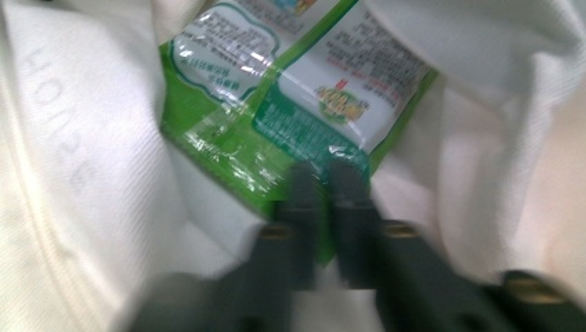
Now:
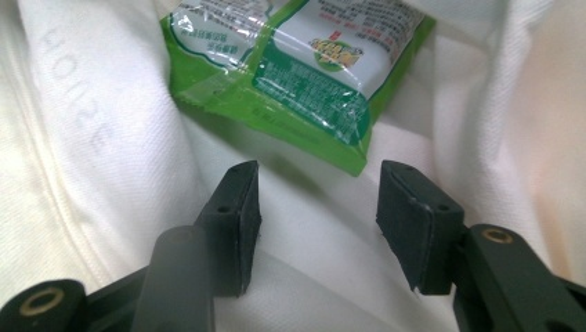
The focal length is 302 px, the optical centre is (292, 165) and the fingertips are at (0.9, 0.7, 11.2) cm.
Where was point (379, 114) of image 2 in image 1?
[379, 164]
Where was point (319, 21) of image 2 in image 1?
[326, 66]
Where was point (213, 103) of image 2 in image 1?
[209, 141]
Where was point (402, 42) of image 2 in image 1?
[407, 95]
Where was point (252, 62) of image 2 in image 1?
[253, 103]
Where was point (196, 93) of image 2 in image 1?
[192, 128]
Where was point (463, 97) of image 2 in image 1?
[474, 158]
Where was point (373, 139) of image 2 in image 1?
[372, 189]
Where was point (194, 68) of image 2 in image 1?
[191, 100]
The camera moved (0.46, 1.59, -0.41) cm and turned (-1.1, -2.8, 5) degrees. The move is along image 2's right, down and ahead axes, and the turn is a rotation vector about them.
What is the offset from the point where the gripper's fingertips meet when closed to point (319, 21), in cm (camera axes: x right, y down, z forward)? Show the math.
Match in image 1: (326, 66)
Lens distortion: small
Without the rotation = (326, 66) rotated by (1.1, 2.8, -5) degrees = (332, 56)
Parallax in y = 56 - 21 = 35 px
Pixels from centre = 56 - 165 = -109 px
Depth = (focal length * move down - pixels from centre * move ahead) / parallax = (302 * 1.59 - (-109) * (-0.41)) / 35 = (480.18 - 44.69) / 35 = 435.49 / 35 = 12.4 cm
Right of the camera = (x - centre x) * depth / focal length = (319 - 292) * 12.4 / 302 = 1.1 cm
Down from the camera = (y - centre y) * depth / focal length = (21 - 165) * 12.4 / 302 = -5.9 cm
Offset = (right, down, depth) - fingertips = (1.1, -5.9, 12.4) - (0.9, 0.7, 11.2) = (0.2, -6.6, 1.2) cm
Would closing now pinch that exact spot? no
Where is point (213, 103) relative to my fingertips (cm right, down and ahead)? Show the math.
Match in image 1: (209, 141)
Lens distortion: small
Without the rotation = (209, 141) rotated by (1.1, 2.8, -5) degrees = (223, 142)
Parallax in y = 142 - 103 = 39 px
Pixels from centre = 142 - 165 = -23 px
Depth = (focal length * move down - pixels from centre * move ahead) / parallax = (302 * 1.59 - (-23) * (-0.41)) / 39 = (480.18 - 9.43) / 39 = 470.75 / 39 = 12.1 cm
Right of the camera = (x - centre x) * depth / focal length = (213 - 292) * 12.1 / 302 = -3.2 cm
Down from the camera = (y - centre y) * depth / focal length = (103 - 165) * 12.1 / 302 = -2.5 cm
Offset = (right, down, depth) - fingertips = (-3.2, -2.5, 12.1) - (0.9, 0.7, 11.2) = (-4.1, -3.2, 0.9) cm
Would closing now pinch that exact spot? no
